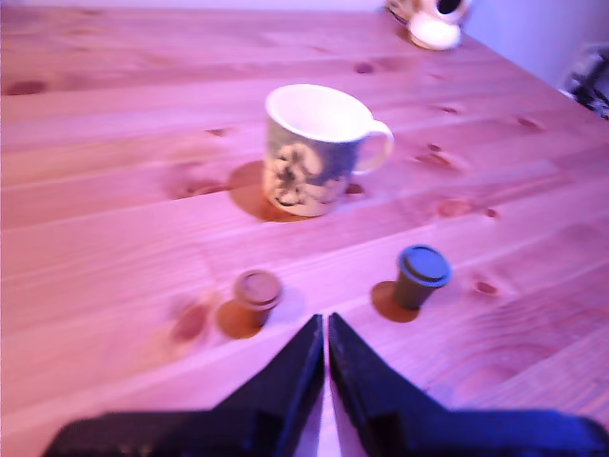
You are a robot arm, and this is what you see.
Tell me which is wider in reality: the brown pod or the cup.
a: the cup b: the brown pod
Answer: a
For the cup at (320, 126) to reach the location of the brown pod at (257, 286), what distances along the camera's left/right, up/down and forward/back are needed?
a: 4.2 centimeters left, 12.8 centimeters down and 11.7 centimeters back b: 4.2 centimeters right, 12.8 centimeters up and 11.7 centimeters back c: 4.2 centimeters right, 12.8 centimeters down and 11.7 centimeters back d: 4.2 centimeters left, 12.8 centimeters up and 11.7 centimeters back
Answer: a
